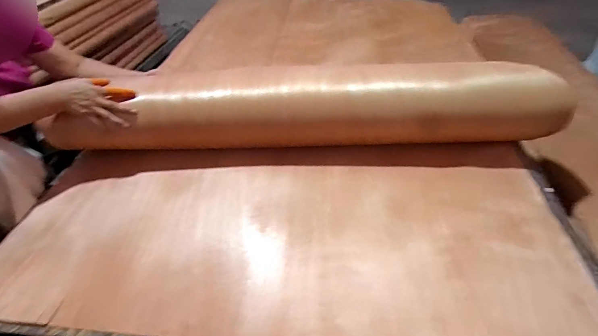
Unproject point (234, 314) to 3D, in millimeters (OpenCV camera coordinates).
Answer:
(-121, 276, 575)

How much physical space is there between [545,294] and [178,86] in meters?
0.947

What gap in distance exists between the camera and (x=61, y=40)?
1738mm

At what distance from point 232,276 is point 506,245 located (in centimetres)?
59.3

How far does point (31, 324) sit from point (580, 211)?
1.399m

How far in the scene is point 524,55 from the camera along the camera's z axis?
1524 millimetres

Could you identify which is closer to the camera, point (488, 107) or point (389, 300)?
point (389, 300)

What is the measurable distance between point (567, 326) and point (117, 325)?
0.834 meters

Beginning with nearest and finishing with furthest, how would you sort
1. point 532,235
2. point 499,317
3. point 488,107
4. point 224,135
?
point 499,317
point 532,235
point 488,107
point 224,135

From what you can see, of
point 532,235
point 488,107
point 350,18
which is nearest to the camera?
point 532,235

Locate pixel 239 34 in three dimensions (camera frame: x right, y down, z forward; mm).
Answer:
(-276, -622, 1421)

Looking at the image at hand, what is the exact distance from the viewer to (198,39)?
140.2 cm

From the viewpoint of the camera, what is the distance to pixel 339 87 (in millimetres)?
793

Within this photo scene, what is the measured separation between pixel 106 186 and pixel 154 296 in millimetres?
368

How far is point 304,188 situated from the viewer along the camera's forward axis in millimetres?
785

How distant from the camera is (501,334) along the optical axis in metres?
0.553

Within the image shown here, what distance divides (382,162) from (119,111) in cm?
79.1

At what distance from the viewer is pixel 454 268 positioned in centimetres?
63.3

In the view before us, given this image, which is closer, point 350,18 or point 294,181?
point 294,181

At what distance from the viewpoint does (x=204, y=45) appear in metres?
1.328

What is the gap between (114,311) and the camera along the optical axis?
59.1cm

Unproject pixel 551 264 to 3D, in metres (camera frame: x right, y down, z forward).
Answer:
(0.531, 0.203, 0.644)

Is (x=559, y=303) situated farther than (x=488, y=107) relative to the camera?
No
